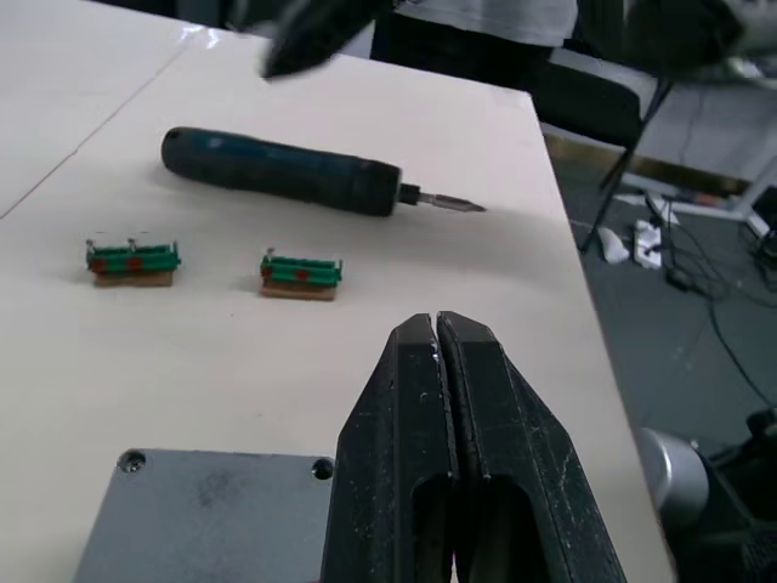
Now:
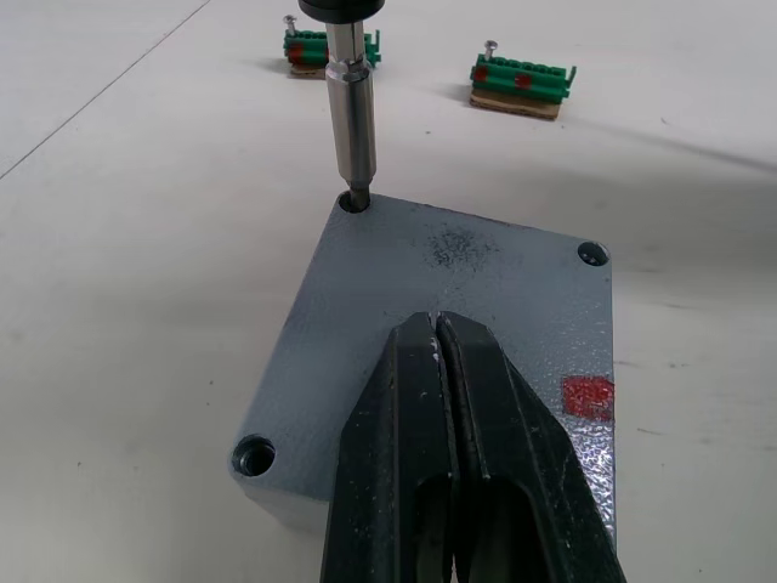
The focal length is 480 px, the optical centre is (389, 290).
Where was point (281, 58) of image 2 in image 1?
[84, 270]
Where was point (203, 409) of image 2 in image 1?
out of view
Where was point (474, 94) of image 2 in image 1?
[264, 286]
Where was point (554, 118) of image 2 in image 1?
[331, 299]
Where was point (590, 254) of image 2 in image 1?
[321, 469]
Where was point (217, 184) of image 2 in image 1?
[18, 414]
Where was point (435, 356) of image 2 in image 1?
on the gripper
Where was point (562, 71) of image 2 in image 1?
[332, 263]
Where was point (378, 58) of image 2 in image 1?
[178, 262]
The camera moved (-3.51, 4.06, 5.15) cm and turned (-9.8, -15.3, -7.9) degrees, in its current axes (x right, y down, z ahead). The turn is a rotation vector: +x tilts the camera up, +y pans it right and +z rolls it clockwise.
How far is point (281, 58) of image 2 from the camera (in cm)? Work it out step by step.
Same point in image 1: (84, 270)
Lens distortion: small
Without the rotation = (84, 270) rotated by (9.8, 15.3, 7.9) degrees = (246, 163)
Parallax in y = 163 - 58 = 105 px
Pixels from centre = 163 - 290 = -127 px
Depth = (focal length * move down - pixels from centre * move ahead) / parallax = (480 * 4.06 - (-127) * 5.15) / 105 = (1948.8 - (-654.05)) / 105 = 2602.85 / 105 = 24.8 cm
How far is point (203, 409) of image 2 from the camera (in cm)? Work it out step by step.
Same point in image 1: out of view, so can't triangulate
Depth ≈ 14.5 cm
